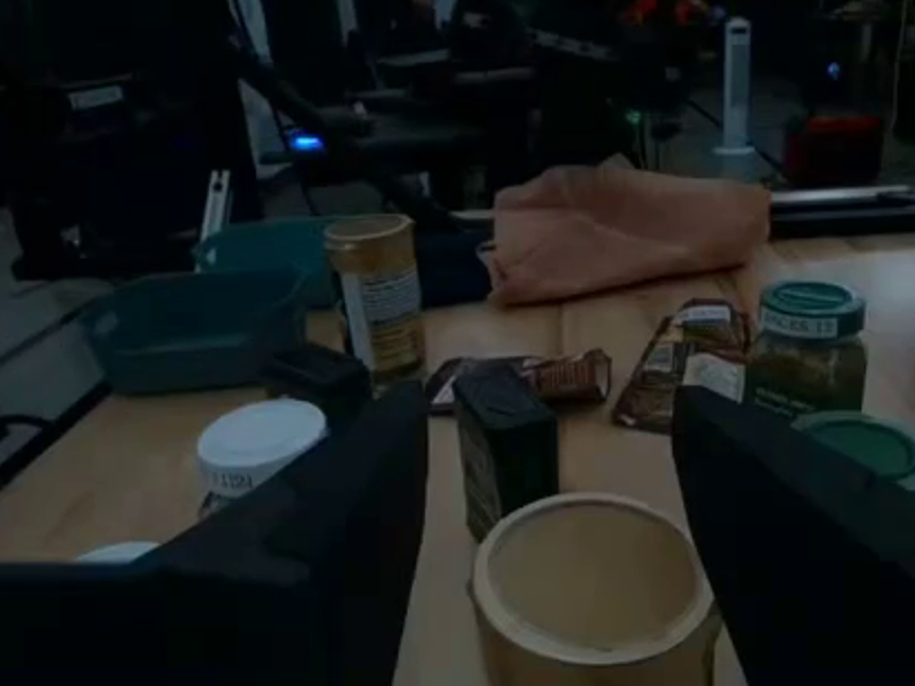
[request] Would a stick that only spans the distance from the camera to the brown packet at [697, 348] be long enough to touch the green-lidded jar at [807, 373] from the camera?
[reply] yes
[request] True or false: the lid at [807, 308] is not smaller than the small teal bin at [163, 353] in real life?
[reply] false
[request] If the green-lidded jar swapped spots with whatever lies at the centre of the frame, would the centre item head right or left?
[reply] right
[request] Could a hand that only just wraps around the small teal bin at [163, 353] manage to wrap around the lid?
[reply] yes
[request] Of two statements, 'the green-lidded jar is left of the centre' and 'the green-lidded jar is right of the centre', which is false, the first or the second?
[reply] the first
